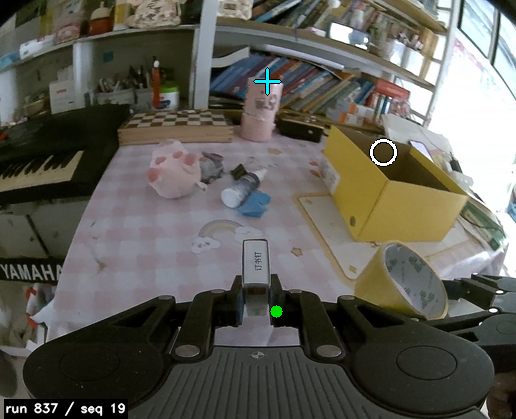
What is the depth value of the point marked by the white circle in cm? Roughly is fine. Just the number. 48
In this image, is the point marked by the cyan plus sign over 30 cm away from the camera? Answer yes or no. Yes.
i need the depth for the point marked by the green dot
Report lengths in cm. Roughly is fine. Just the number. 10
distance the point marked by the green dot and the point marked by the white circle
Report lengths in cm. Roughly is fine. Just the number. 52
